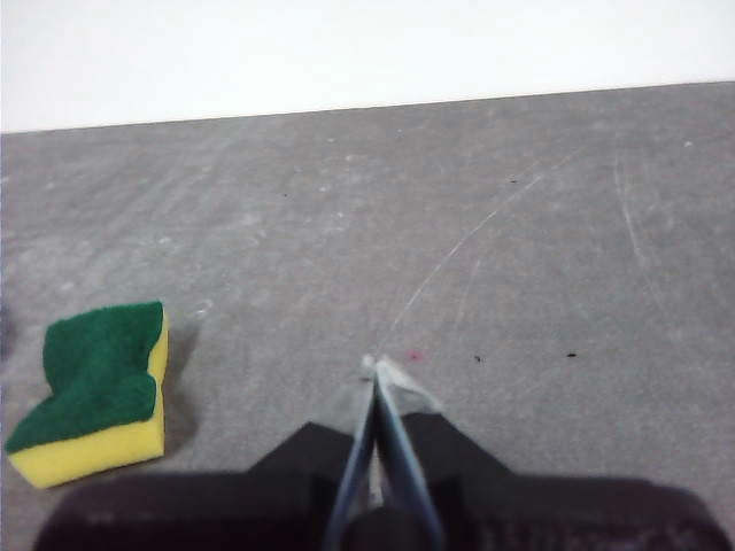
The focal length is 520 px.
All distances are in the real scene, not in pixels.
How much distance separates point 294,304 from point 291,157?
0.294m

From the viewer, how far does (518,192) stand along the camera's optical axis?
1.570ft

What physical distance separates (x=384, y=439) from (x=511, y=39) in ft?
2.333

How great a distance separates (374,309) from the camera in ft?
1.160

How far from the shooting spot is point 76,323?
0.308m

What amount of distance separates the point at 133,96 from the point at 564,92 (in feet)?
2.059

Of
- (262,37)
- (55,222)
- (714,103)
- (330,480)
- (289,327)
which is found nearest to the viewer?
(330,480)

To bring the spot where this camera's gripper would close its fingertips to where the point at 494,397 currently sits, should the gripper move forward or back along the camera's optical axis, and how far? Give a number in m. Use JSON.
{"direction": "forward", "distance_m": 0.146}

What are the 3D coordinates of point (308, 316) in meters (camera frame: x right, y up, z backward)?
(-0.047, -0.029, -0.354)

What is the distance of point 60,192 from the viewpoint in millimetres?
581

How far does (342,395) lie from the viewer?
0.108m

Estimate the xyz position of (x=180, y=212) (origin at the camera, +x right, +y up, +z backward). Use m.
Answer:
(-0.192, 0.060, -0.510)

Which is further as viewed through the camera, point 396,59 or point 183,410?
point 396,59

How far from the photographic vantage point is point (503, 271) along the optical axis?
0.375 metres

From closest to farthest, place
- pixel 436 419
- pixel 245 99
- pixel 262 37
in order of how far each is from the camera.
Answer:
pixel 436 419 → pixel 262 37 → pixel 245 99

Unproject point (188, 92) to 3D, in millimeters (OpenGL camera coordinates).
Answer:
(-277, 268, -767)

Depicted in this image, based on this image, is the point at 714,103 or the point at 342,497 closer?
the point at 342,497

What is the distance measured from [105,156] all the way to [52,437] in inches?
20.88

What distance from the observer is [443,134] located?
0.627 metres

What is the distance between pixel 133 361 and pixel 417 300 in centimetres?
18.0

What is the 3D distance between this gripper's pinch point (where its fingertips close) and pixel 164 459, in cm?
18.4

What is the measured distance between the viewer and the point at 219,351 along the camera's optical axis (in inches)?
13.05

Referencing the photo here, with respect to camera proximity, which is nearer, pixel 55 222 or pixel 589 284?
pixel 589 284

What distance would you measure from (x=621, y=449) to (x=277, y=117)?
0.651m

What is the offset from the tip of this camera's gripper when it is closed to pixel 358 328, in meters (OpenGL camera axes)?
(-0.012, -0.010, -0.204)

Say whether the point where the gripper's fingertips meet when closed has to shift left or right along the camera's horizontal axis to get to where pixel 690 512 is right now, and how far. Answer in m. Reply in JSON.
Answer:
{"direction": "right", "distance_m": 0.033}

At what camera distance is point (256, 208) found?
0.505 m
